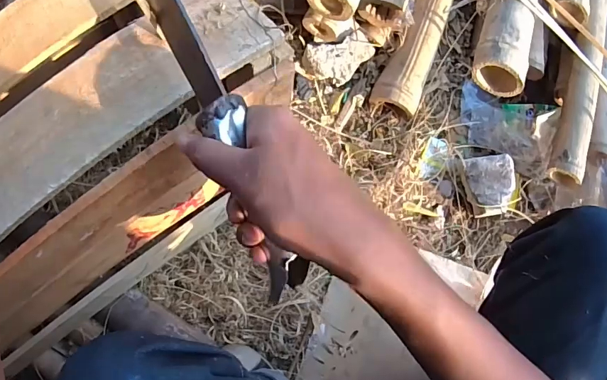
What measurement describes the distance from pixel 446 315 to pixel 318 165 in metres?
0.106

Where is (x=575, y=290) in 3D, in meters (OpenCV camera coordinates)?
(0.232, 0.077, 0.310)

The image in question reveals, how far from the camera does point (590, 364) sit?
308mm

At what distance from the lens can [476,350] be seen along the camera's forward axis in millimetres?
218

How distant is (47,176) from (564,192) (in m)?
0.808

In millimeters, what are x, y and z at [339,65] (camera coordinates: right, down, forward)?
(62, -211, 717)

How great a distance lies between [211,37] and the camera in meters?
0.315

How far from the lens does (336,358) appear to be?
648mm

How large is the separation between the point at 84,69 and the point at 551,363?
45.5cm

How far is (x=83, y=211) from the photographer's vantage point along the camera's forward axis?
0.297 metres

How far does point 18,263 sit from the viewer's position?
278 millimetres

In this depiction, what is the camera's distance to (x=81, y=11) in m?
0.319

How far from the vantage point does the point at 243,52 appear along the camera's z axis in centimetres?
31.4

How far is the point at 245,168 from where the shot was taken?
0.764 feet

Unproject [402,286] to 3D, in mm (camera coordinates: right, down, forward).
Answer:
(51, 48, 214)
